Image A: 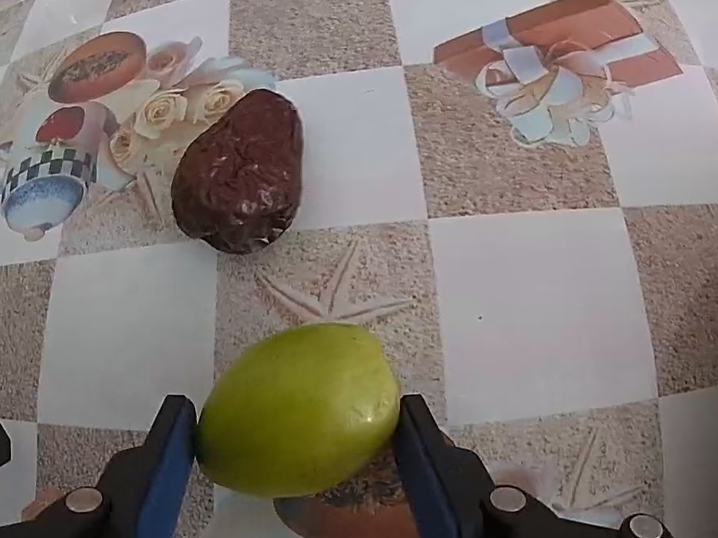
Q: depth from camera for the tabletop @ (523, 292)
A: approx. 126 mm
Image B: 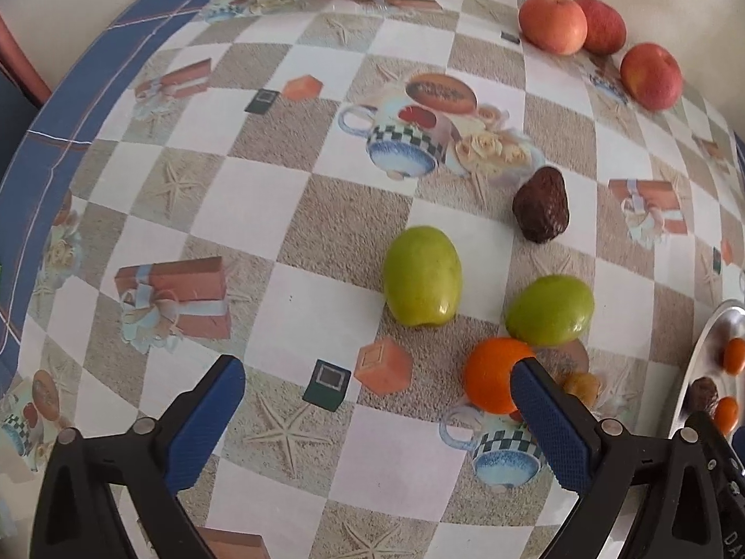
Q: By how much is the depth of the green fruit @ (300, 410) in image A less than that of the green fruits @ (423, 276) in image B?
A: 38 mm
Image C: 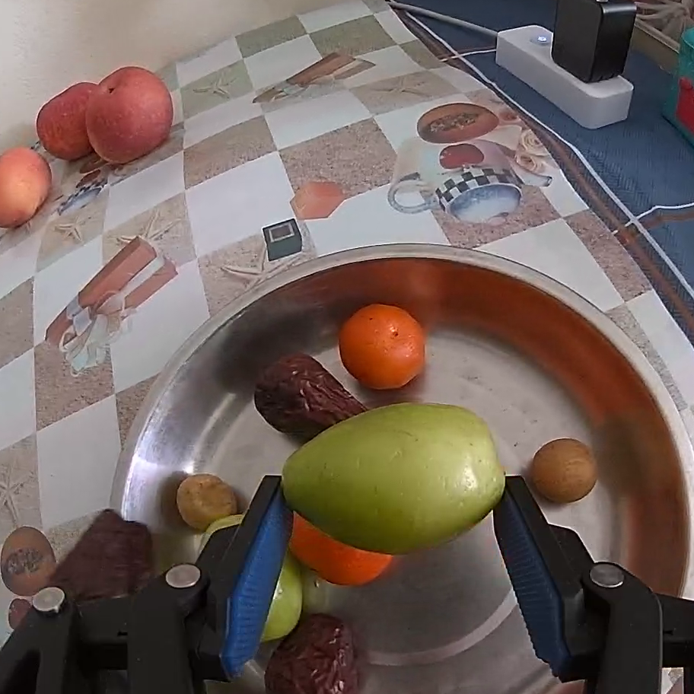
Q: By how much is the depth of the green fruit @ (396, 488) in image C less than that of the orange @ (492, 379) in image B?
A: 32 mm
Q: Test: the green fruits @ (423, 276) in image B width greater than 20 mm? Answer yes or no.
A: yes
